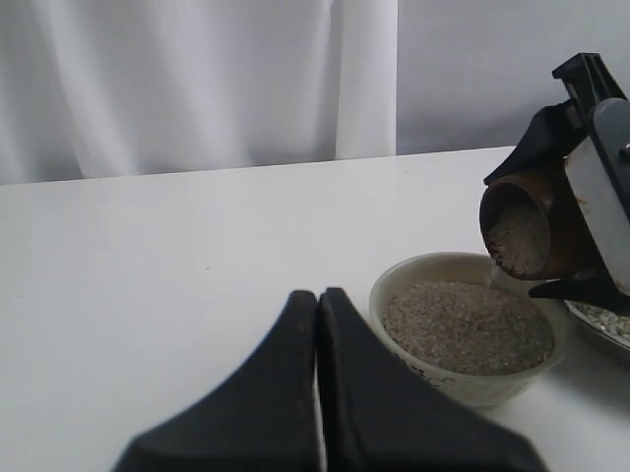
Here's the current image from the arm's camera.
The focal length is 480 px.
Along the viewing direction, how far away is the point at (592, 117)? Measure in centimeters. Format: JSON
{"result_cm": 20.1}

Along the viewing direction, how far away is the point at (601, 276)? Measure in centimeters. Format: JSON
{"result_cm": 22.8}

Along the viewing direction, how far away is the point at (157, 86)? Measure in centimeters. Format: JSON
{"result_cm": 64.2}

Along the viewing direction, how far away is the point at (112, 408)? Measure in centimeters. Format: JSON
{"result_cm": 34.2}

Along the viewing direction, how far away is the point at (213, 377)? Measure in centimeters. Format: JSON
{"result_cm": 35.6}

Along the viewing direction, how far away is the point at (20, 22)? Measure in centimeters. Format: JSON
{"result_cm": 58.7}

